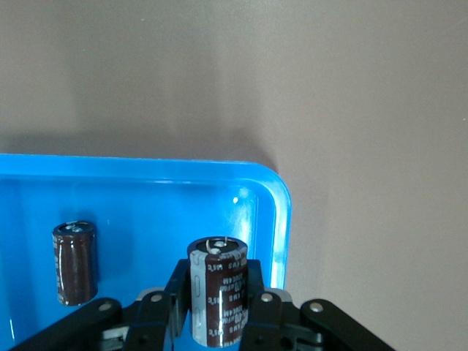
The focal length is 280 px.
In a horizontally flipped print of this photo, which half, right or left, should you tell a friend to check for the brown electrolytic capacitor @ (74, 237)?
Answer:
right
Splitting the photo down the middle, which half would be wrong to throw away if the brown electrolytic capacitor is needed, right or left?
Answer:
left
Should a planner that only sees the left half of the picture be able to grasp the tray @ (148, 208)?
Answer:
yes
A crop window starts centred on the image; to move it farther from the tray @ (148, 208), should it slide right or left?
Answer:
right
